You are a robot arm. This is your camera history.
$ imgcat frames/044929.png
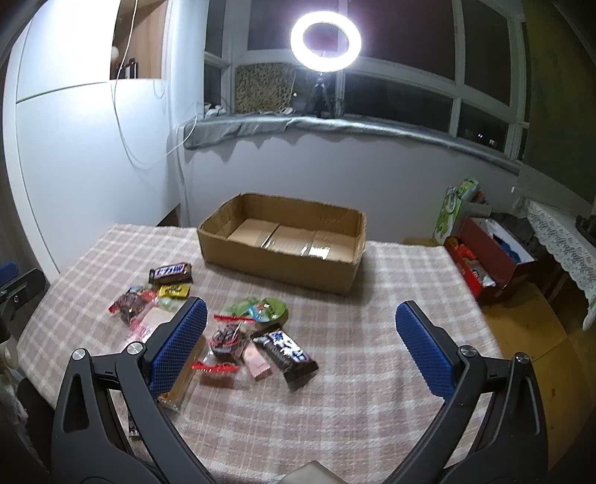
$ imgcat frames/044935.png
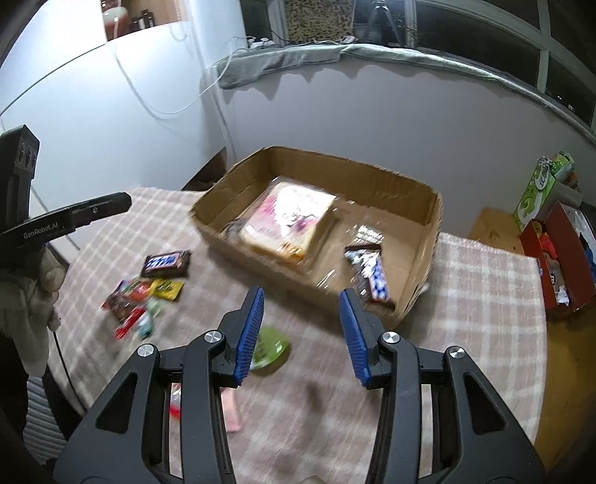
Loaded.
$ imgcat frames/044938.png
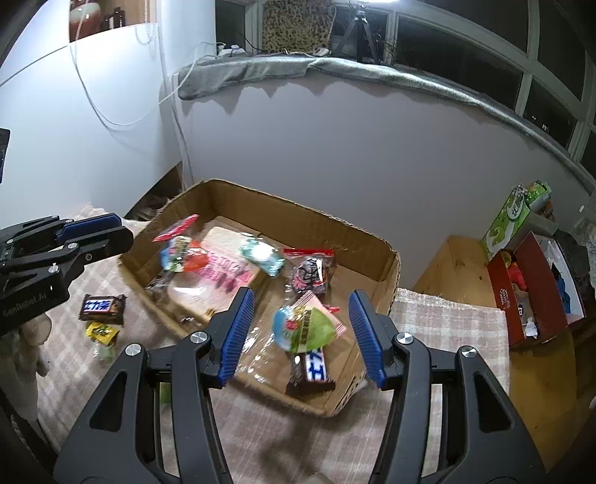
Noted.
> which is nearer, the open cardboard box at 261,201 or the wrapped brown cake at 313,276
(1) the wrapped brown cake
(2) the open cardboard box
(1)
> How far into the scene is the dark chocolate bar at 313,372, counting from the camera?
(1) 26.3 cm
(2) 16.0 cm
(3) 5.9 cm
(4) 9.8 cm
(2)
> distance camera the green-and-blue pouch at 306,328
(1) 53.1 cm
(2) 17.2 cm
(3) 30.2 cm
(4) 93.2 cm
(2)
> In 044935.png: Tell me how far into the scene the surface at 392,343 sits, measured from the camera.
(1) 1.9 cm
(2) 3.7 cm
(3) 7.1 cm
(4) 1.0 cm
(3)
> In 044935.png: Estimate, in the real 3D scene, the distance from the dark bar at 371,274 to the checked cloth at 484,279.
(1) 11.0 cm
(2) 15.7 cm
(2)
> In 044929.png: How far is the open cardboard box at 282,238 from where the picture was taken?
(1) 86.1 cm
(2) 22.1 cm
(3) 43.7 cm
(3)
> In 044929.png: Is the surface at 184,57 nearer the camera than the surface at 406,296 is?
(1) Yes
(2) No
(2)
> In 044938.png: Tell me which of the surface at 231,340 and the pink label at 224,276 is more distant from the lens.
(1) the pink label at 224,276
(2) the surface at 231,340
(1)
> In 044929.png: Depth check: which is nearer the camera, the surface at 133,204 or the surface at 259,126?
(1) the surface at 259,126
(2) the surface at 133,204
(2)
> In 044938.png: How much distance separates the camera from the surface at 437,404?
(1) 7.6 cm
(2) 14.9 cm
(2)
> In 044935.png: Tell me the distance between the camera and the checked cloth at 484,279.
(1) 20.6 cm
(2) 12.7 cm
(1)
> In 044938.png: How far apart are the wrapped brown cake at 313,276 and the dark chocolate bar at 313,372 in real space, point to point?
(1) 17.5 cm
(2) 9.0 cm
(2)
